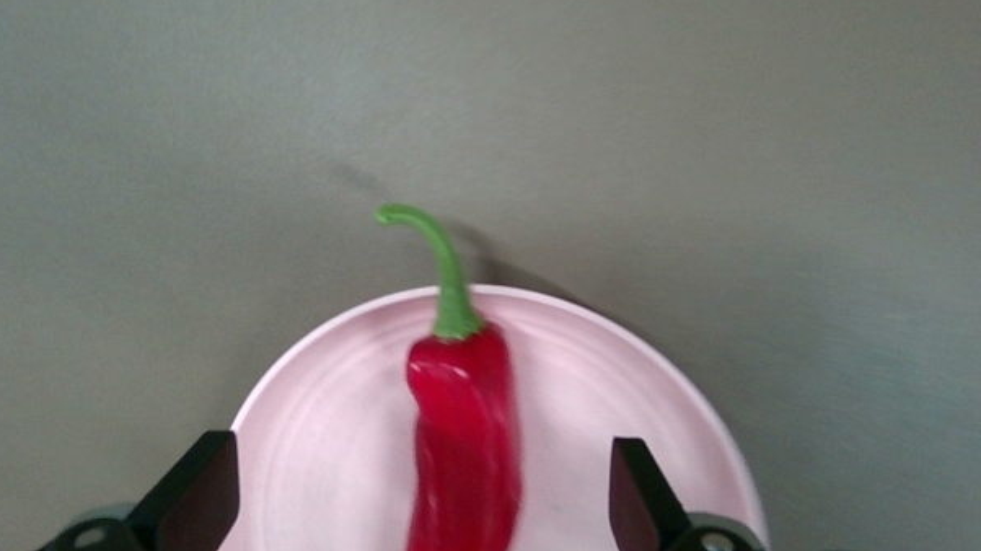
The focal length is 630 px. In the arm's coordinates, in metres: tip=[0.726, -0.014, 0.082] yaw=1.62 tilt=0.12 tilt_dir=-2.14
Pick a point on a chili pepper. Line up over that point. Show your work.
Chili pepper: at (457, 369)
Going straight down, the gripper lands at: (447, 418)
Offset right in the image ≈ 0.003 m
Offset up in the image ≈ 0.017 m
Image right, in the arm's axes = (cos(yaw), sin(yaw)) = (cos(1.62), sin(1.62)) = (-0.049, 0.999)
Image up, in the arm's axes = (-sin(yaw), cos(yaw)) = (-0.999, -0.049)
Move = offset right × image right + offset up × image up = 0.003 × (-0.049, 0.999) + 0.017 × (-0.999, -0.049) = (-0.017, 0.002) m
New position = tip + move = (0.726, -0.014) + (-0.017, 0.002) = (0.709, -0.012) m
Distance to move = √((-0.017)² + 0.002²) = 0.017 m
Already lined up (within 0.02 m)? 0.017 < 0.02, so yes
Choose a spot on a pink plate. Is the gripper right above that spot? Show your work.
Pink plate: at (313, 548)
Going straight down, the gripper lands at: (447, 418)
Offset right in the image ≈ -0.059 m
Offset up in the image ≈ -0.063 m
Image right, in the arm's axes = (cos(yaw), sin(yaw)) = (cos(1.62), sin(1.62)) = (-0.049, 0.999)
Image up, in the arm's axes = (-sin(yaw), cos(yaw)) = (-0.999, -0.049)
Move = offset right × image right + offset up × image up = -0.059 × (-0.049, 0.999) + (-0.063) × (-0.999, -0.049) = (0.066, -0.056) m
New position = tip + move = (0.726, -0.014) + (0.066, -0.056) = (0.792, -0.070) m
Distance to move = √(0.066² + (-0.056)²) = 0.087 m
Lined up (within 0.02 m)? 0.087 ≥ 0.02, so no
